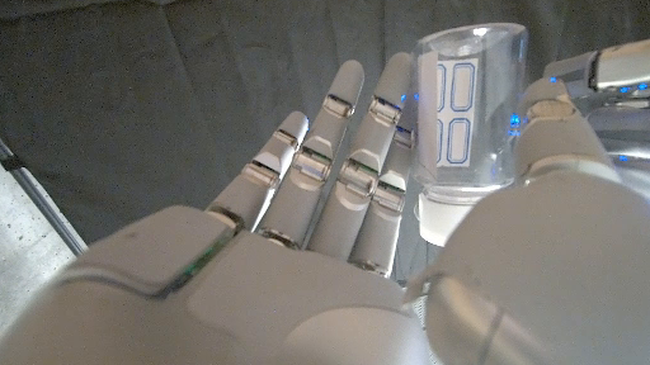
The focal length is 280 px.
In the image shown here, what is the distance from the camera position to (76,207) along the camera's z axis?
0.669 meters

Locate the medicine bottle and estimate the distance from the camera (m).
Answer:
(471,110), 0.104 m

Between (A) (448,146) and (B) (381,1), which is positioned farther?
(B) (381,1)

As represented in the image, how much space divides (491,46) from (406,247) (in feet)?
2.445

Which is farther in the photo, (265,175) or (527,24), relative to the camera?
(527,24)

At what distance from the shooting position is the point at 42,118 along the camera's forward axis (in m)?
0.580

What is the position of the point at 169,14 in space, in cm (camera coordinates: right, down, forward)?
(-26.9, -27.1, 51.9)

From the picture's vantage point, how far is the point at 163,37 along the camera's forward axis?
534 millimetres

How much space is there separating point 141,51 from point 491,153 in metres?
0.625

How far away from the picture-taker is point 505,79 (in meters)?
0.102

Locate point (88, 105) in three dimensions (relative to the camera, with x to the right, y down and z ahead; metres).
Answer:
(-0.451, -0.135, 0.576)

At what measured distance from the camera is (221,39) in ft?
1.775

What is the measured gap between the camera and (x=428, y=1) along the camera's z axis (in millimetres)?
539

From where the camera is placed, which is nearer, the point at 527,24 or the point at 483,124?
the point at 483,124

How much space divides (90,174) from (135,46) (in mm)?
281

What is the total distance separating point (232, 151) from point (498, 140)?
596 millimetres

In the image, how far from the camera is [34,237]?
27.11 inches

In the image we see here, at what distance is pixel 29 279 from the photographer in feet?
2.191
